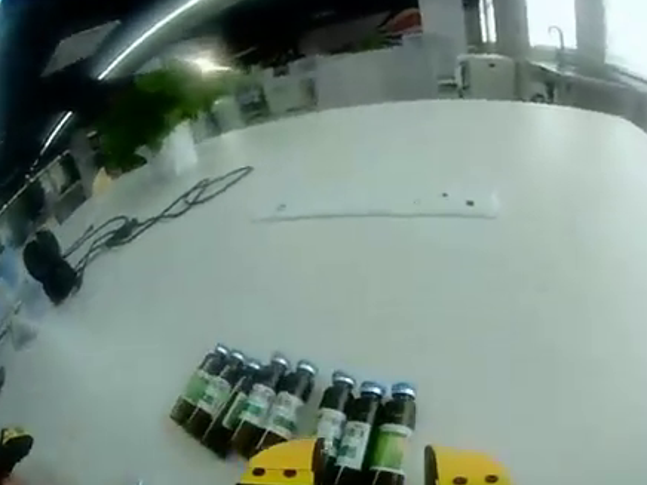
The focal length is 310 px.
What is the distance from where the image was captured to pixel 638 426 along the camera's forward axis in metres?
0.09

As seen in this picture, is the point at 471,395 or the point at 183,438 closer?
the point at 471,395

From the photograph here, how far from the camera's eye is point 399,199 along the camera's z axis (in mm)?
346

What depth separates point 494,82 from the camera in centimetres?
204.9

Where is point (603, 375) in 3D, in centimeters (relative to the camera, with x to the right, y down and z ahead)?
(16.9, 7.7, 12.2)

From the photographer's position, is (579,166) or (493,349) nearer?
(493,349)

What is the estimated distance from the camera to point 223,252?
0.36 m

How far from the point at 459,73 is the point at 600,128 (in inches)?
89.84

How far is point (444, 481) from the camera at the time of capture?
62mm

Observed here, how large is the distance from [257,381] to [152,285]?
25.2cm

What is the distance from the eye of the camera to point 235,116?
4.22 m

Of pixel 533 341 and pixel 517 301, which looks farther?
pixel 517 301

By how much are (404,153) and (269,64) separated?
4.48m

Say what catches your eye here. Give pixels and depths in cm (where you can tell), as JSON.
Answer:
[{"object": "white desk", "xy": [591, 298], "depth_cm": 16.9}, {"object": "potted plant", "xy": [146, 113], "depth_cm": 63.5}, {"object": "black cable", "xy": [122, 233]}]

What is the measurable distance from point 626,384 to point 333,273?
245 mm

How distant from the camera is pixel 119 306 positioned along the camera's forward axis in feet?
1.15

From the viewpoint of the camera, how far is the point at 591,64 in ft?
3.72

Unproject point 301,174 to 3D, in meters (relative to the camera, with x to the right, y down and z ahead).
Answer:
(-0.036, -0.107, 0.487)
